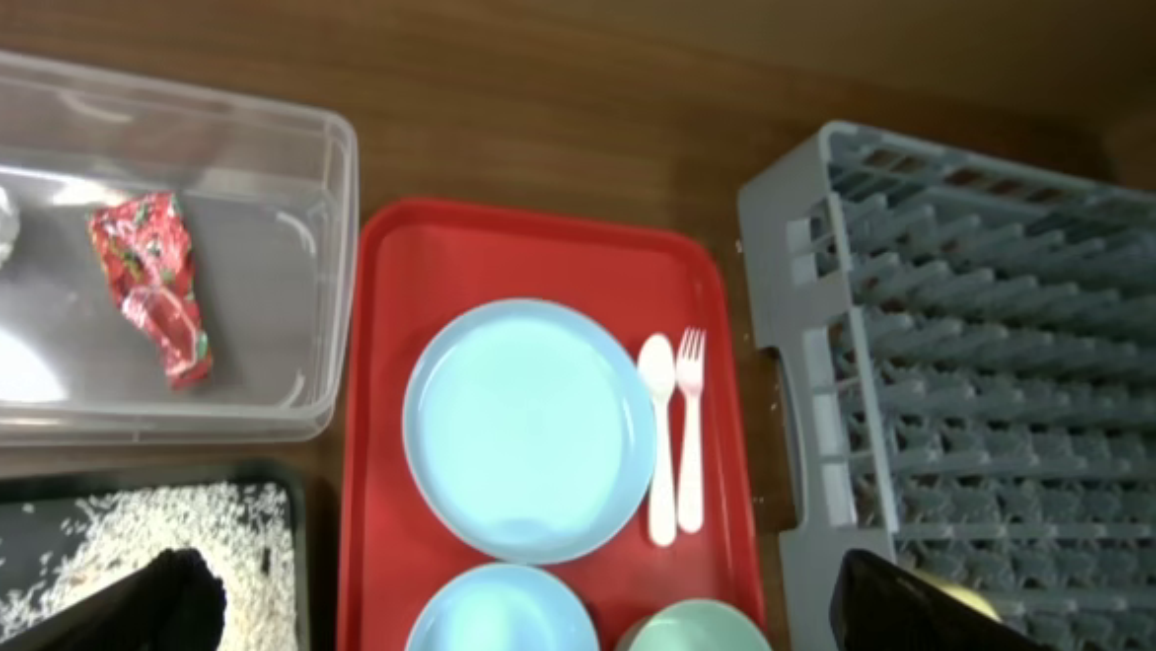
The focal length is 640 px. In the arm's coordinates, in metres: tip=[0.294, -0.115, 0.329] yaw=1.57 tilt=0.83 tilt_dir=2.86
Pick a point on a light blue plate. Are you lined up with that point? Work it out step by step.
Light blue plate: at (529, 411)
Going straight down, the gripper lands at: (365, 574)
Error right in the image ≈ 0.106 m
Error up in the image ≈ 0.114 m
Image right, in the arm's axes = (cos(yaw), sin(yaw)) = (cos(1.57), sin(1.57)) = (0.001, 1.000)
Image up, in the arm's axes = (-sin(yaw), cos(yaw)) = (-1.000, 0.001)
Move = error right * image right + error up * image up = 0.106 * (0.001, 1.000) + 0.114 * (-1.000, 0.001) = (-0.114, 0.106) m
Goal = tip + move = (0.294, -0.115) + (-0.114, 0.106) = (0.180, -0.009) m
Length of the move = sqrt((-0.114)^2 + 0.106^2) = 0.156 m
Lined up (within 0.02 m)? 0.156 >= 0.02, so no
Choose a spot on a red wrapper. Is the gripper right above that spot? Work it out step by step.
Red wrapper: at (143, 245)
Going straight down, the gripper lands at: (365, 574)
Error right in the image ≈ -0.159 m
Error up in the image ≈ 0.198 m
Image right, in the arm's axes = (cos(yaw), sin(yaw)) = (cos(1.57), sin(1.57)) = (0.001, 1.000)
Image up, in the arm's axes = (-sin(yaw), cos(yaw)) = (-1.000, 0.001)
Move = error right * image right + error up * image up = -0.159 * (0.001, 1.000) + 0.198 * (-1.000, 0.001) = (-0.198, -0.159) m
Goal = tip + move = (0.294, -0.115) + (-0.198, -0.159) = (0.096, -0.274) m
Length of the move = sqrt((-0.198)^2 + (-0.159)^2) = 0.254 m
Lined up (within 0.02 m)? 0.254 >= 0.02, so no
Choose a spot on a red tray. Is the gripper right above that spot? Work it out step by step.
Red tray: at (454, 255)
Going straight down, the gripper lands at: (365, 574)
Error right in the image ≈ 0.045 m
Error up in the image ≈ 0.230 m
Image right, in the arm's axes = (cos(yaw), sin(yaw)) = (cos(1.57), sin(1.57)) = (0.001, 1.000)
Image up, in the arm's axes = (-sin(yaw), cos(yaw)) = (-1.000, 0.001)
Move = error right * image right + error up * image up = 0.045 * (0.001, 1.000) + 0.230 * (-1.000, 0.001) = (-0.230, 0.045) m
Goal = tip + move = (0.294, -0.115) + (-0.230, 0.045) = (0.064, -0.070) m
Length of the move = sqrt((-0.230)^2 + 0.045^2) = 0.234 m
Lined up (within 0.02 m)? 0.234 >= 0.02, so no
